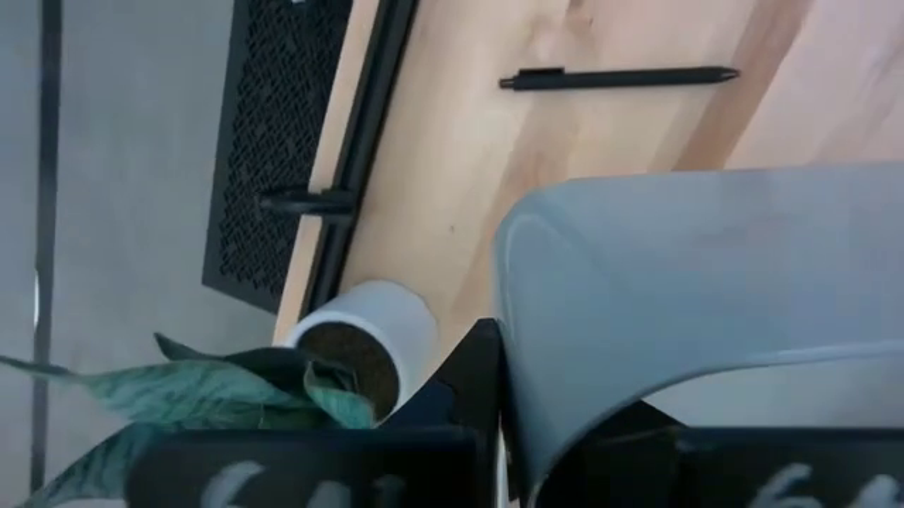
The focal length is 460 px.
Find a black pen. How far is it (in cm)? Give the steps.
Pixel: (551, 78)
Endpoints: (500, 79), (736, 77)
Size in pixels = √((736 - 500)² + (79 - 77)²) = 236 px
Real size ≈ 14.4 cm
Depth = focal length × real size / size in pixels = 460 × 14.4 / 236 = 28.1 cm
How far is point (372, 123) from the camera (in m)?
0.322
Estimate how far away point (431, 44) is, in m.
0.313
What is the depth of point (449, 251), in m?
0.348
